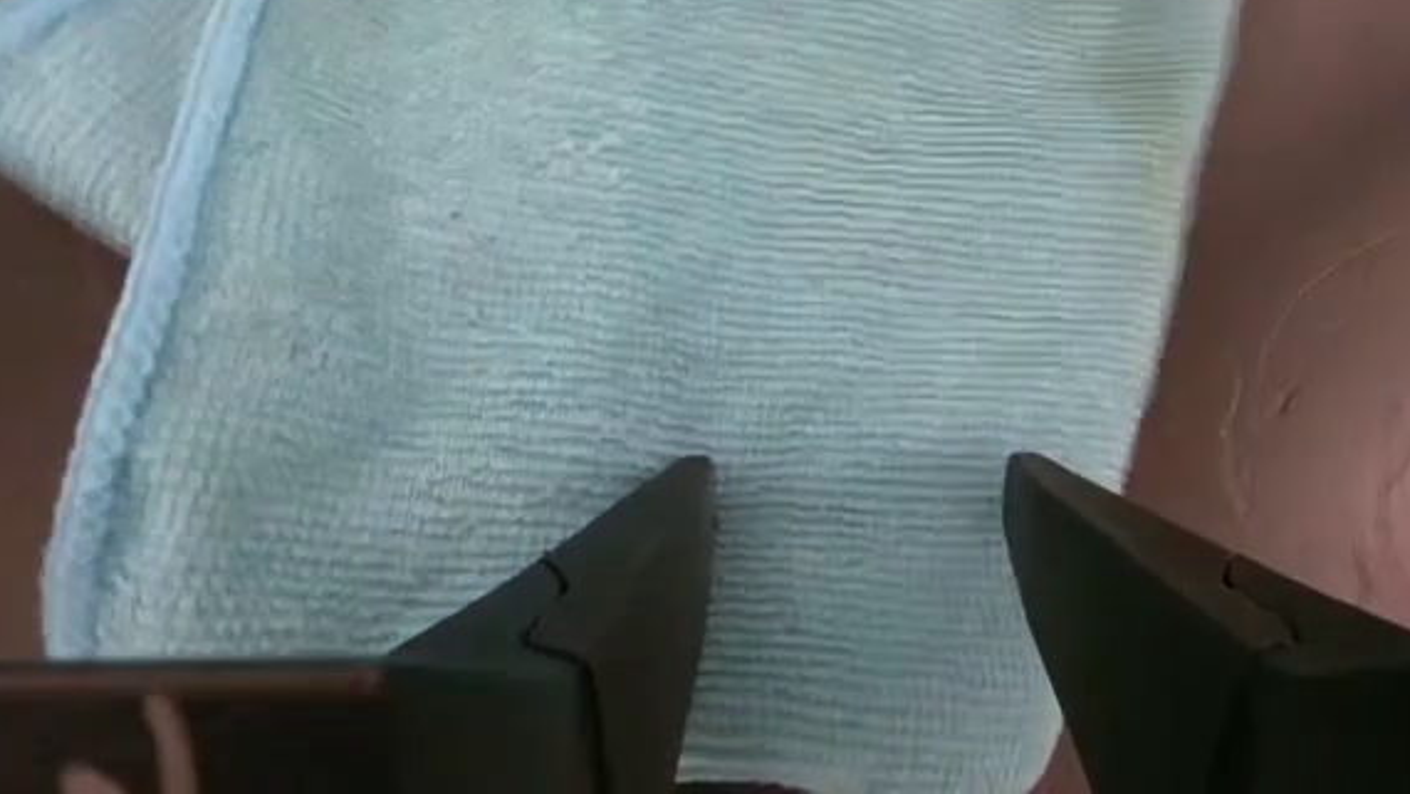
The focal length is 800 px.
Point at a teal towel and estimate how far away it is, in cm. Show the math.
Position in the image: (686, 226)
Edge pixels: (102, 348), (1161, 348)
Span in pixels = 1161 − 102 = 1059 px
Physical span ≈ 16.0 cm
Depth = focal length × physical span / span in pixels = 800 × 16.0 / 1059 = 12.1 cm
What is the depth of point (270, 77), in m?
0.12
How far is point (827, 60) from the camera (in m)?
0.14
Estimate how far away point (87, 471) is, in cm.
9.9
